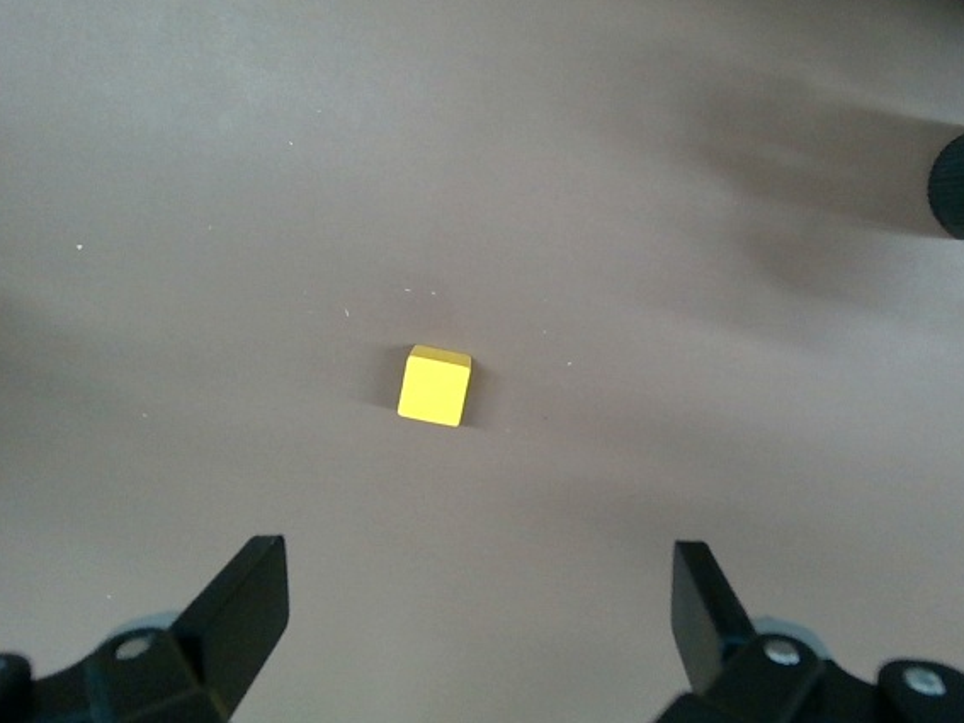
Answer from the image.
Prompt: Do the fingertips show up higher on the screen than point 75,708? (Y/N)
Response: Y.

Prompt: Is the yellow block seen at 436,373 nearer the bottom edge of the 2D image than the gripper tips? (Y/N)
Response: N.

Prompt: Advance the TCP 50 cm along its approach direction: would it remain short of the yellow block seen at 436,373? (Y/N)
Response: N.

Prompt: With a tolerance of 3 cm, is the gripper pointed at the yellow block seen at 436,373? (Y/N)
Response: N.

